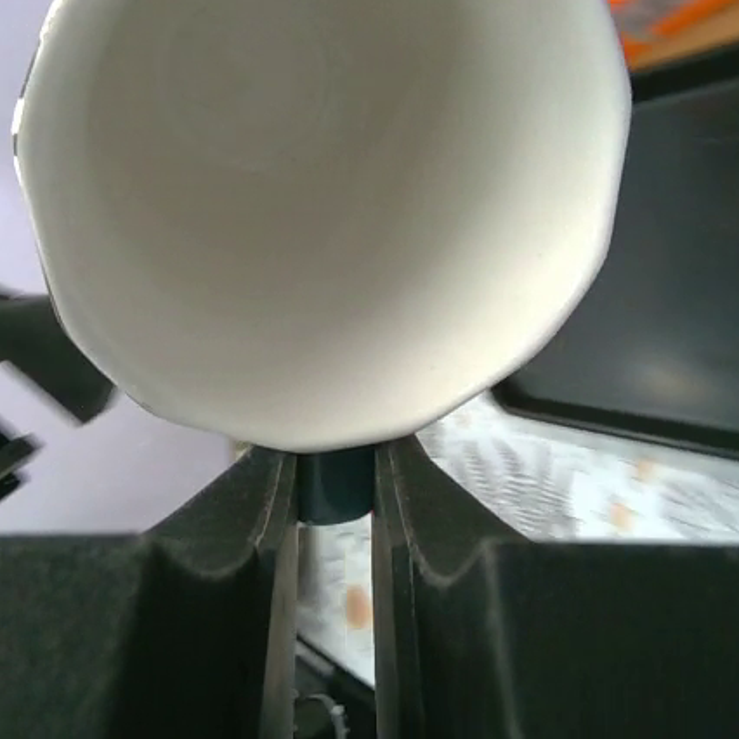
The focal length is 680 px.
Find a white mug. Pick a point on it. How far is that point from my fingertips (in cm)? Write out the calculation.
Where the fingertips would meet: pixel (341, 418), depth ≈ 14.9 cm
White mug: pixel (321, 136), depth ≈ 11.4 cm
Ahead = object depth − fingertip depth = 11.4 − 14.9 = -3.5 cm
Right of the fingertips ≈ -0.3 cm
Down from the fingertips ≈ -5.1 cm
Total distance = √(ahead² + right² + down²) = √((-3.5)² + (-0.3)² + (-5.1)²) = 6.2 cm
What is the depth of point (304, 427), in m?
0.107
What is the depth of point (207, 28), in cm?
9.3
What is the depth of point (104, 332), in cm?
9.4
